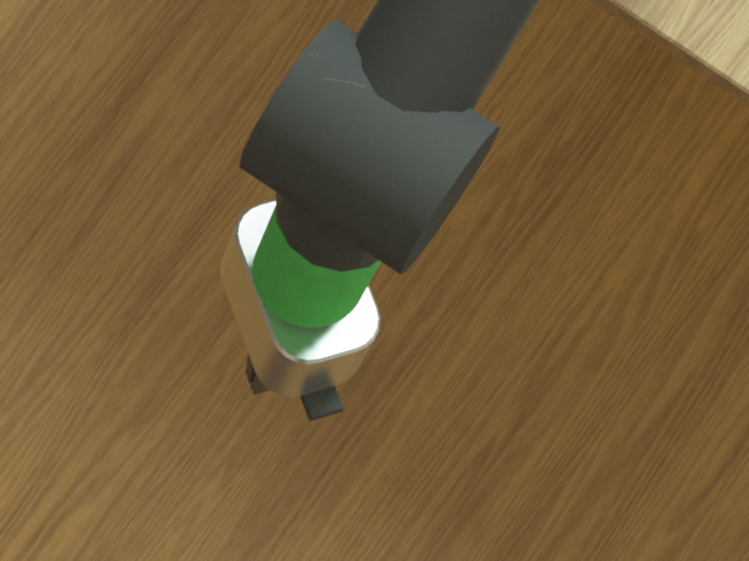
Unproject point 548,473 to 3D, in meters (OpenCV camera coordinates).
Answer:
(0.156, 0.174, 2.444)

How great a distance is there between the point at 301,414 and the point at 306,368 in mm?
1178

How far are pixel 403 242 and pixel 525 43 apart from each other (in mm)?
1406

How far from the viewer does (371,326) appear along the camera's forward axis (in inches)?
50.49

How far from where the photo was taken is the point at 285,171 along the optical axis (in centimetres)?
112.7

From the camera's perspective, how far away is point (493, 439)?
8.035 ft

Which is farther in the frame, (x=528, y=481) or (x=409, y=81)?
(x=528, y=481)

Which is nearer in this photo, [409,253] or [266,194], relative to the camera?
[409,253]

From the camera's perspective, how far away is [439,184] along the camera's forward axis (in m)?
1.109

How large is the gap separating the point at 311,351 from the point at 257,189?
1220 millimetres

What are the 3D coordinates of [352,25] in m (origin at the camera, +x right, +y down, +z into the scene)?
(-0.020, -0.236, 2.508)

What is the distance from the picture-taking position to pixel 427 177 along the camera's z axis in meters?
1.110

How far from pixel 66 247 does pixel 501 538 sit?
1.561 feet

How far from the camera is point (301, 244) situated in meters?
1.192

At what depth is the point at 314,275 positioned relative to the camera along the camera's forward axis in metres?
1.215

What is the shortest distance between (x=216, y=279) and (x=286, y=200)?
129.4 centimetres

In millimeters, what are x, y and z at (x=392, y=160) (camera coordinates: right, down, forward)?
(7, -49, 1111)

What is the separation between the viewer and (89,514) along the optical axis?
95.97 inches

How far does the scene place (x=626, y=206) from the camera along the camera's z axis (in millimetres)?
2482

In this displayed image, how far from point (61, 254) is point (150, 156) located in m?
0.121

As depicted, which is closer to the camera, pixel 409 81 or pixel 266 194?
pixel 409 81
